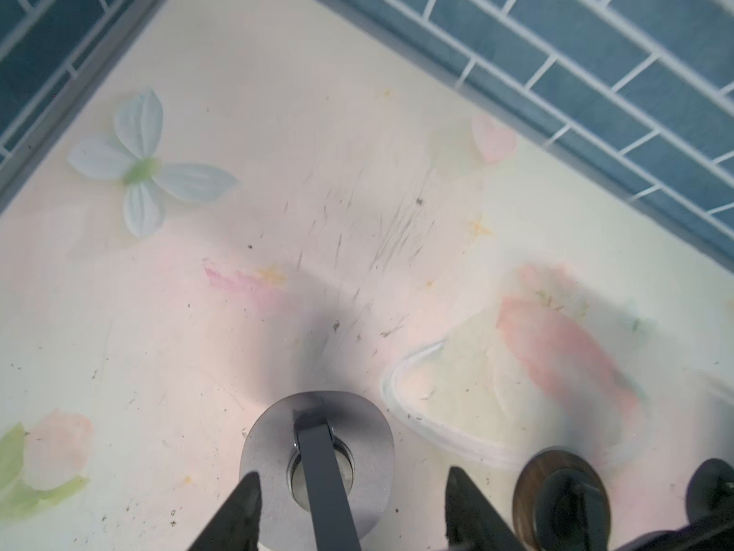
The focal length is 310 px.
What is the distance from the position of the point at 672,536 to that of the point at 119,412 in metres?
0.352

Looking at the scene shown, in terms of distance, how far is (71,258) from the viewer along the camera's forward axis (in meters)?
0.221

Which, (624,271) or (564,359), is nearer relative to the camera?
(564,359)

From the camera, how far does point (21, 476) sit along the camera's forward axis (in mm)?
183

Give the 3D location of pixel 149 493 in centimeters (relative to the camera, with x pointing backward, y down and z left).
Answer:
(-19.8, 14.0, 15.1)

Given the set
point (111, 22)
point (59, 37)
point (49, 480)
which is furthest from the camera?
point (111, 22)

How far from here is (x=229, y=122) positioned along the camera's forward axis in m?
0.278

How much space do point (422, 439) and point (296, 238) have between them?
0.618 ft

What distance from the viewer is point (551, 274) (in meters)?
0.327

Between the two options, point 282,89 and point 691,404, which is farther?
point 691,404

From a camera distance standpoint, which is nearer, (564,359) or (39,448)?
(39,448)

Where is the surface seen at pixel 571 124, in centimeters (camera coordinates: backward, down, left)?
(-36.9, -15.1, -22.1)

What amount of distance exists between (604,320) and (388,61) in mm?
329

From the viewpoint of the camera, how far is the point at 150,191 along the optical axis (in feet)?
0.808

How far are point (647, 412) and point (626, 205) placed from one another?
20.7 centimetres

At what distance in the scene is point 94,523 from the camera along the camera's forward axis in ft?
0.611

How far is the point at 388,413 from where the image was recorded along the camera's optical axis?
0.826 feet

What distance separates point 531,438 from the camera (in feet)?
0.913

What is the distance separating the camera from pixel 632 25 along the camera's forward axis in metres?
0.284

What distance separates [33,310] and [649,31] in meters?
0.509

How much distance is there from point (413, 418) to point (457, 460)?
5.0 centimetres

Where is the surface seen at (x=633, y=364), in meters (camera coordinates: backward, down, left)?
(-0.327, 0.085, -0.269)

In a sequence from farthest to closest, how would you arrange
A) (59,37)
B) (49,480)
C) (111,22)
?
1. (111,22)
2. (59,37)
3. (49,480)
